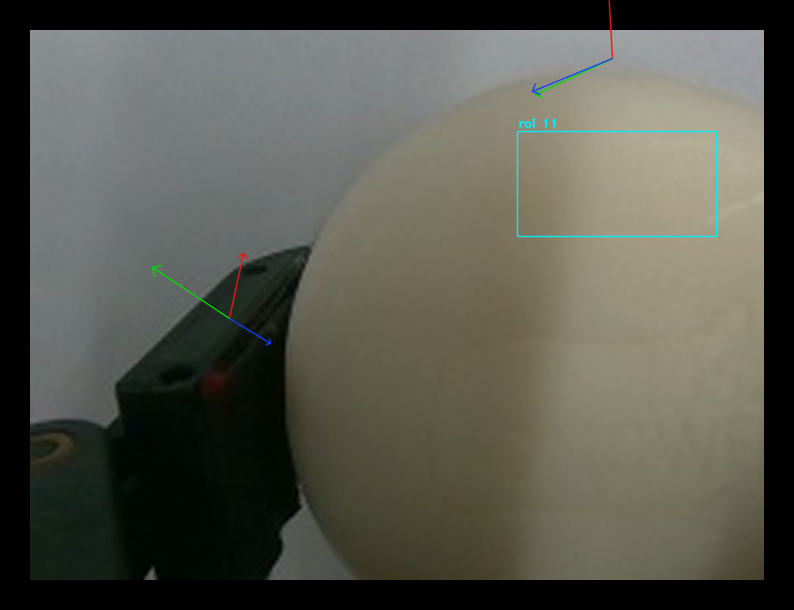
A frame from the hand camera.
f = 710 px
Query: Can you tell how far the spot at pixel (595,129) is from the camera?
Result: about 6.6 cm
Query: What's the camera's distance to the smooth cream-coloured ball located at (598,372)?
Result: about 6.5 cm
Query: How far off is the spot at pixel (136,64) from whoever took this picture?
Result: about 10.8 cm
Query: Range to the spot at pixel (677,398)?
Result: about 6.4 cm
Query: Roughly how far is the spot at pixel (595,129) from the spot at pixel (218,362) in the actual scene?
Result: about 4.4 cm
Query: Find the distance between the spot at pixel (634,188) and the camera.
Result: about 6.4 cm
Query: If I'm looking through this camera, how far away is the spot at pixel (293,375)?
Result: about 8.0 cm
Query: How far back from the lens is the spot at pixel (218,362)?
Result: about 7.5 cm
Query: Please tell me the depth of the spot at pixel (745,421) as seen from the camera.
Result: about 6.4 cm
